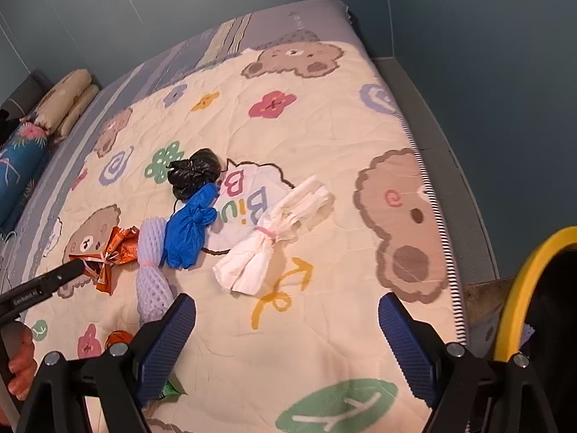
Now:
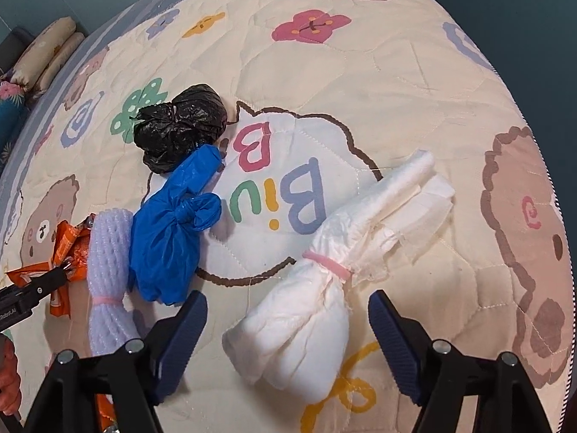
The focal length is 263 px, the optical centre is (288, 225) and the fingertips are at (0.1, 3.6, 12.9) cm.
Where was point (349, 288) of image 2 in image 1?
[275, 242]
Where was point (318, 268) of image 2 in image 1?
[257, 231]
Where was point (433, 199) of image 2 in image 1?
[316, 197]
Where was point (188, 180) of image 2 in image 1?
[199, 201]
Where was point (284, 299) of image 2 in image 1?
[241, 246]
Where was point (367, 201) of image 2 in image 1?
[280, 200]
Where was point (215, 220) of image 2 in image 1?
[213, 220]
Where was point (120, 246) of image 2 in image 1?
[159, 236]
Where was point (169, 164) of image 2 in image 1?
[188, 194]
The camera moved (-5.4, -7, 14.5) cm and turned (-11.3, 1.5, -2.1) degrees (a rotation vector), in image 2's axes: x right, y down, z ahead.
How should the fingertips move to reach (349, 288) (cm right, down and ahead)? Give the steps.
Same point in image 1: (275, 242)
Lens distortion: small
With the camera's turn undone = (275, 242) rotated by (11.3, -1.5, 2.1) degrees = (268, 189)
Parallax in y = 189 - 288 = -99 px
Pixels from centre = 189 - 225 = -36 px
Depth = (focal length * move down - pixels from centre * move ahead) / parallax = (263 * (-7) - (-36) * 14.5) / (-99) = (-1841 - (-522)) / (-99) = -1319 / (-99) = 13.3 cm
Right of the camera: about 3.3 cm
Down from the camera: about 3.3 cm
Offset = (right, down, depth) - fingertips = (3.3, 3.3, 13.3) - (0.1, 3.6, 12.9) = (3.2, -0.3, 0.4) cm
Would closing now pinch that exact spot? maybe
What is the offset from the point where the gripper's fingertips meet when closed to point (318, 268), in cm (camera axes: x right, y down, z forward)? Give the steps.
Same point in image 1: (257, 231)
Lens distortion: small
With the camera's turn undone = (257, 231) rotated by (11.3, -1.5, 2.1) degrees = (250, 177)
Parallax in y = 177 - 268 = -91 px
Pixels from centre = 177 - 225 = -48 px
Depth = (focal length * move down - pixels from centre * move ahead) / parallax = (263 * (-7) - (-48) * 14.5) / (-91) = (-1841 - (-696)) / (-91) = -1145 / (-91) = 12.6 cm
Right of the camera = (x - centre x) * depth / focal length = (318 - 288) * 12.6 / 263 = 1.4 cm
Down from the camera = (y - centre y) * depth / focal length = (268 - 225) * 12.6 / 263 = 2.1 cm
Offset = (right, down, depth) - fingertips = (1.4, 2.1, 12.6) - (0.1, 3.6, 12.9) = (1.3, -1.5, -0.3) cm
Would closing now pinch that exact spot? maybe
